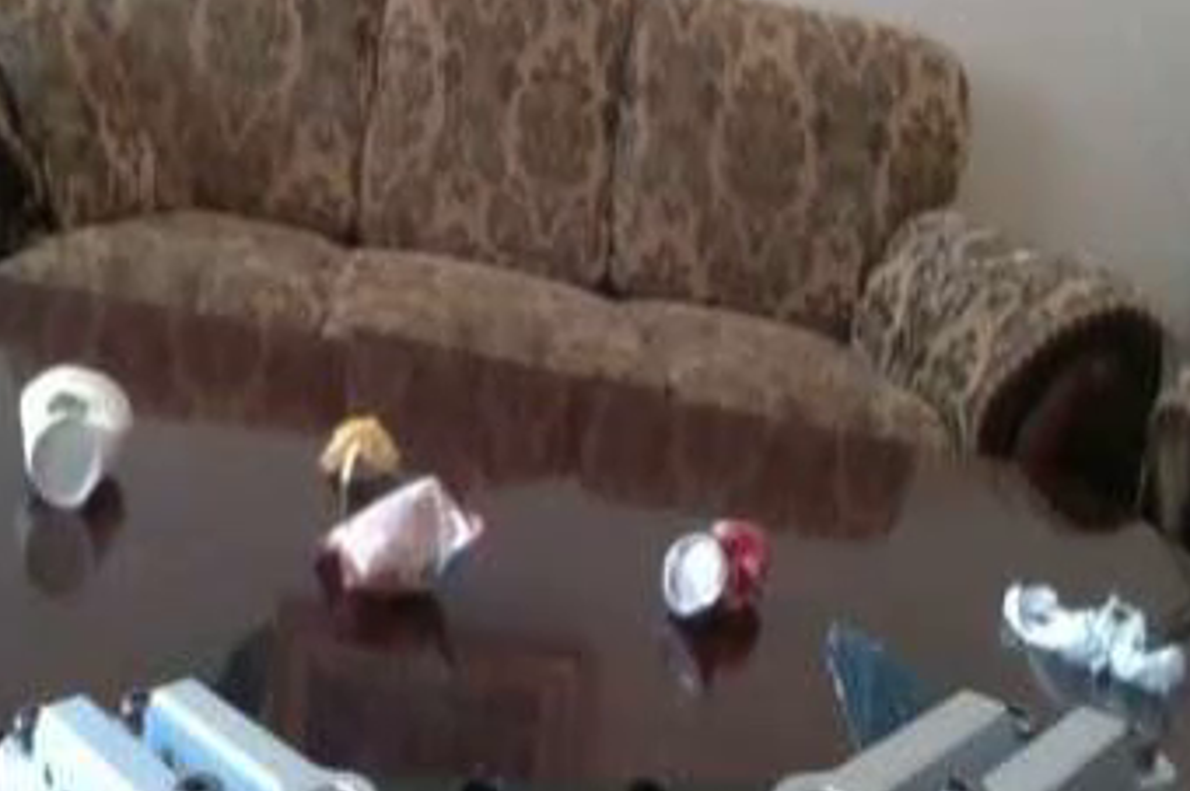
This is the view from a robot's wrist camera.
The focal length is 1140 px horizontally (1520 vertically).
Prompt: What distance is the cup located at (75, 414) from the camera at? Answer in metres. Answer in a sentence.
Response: In camera coordinates, the cup located at (75, 414) has a depth of 0.893 metres.

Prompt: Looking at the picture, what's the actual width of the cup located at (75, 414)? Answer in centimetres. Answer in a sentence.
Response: From the image, the width of the cup located at (75, 414) is estimated at 7.6 centimetres.

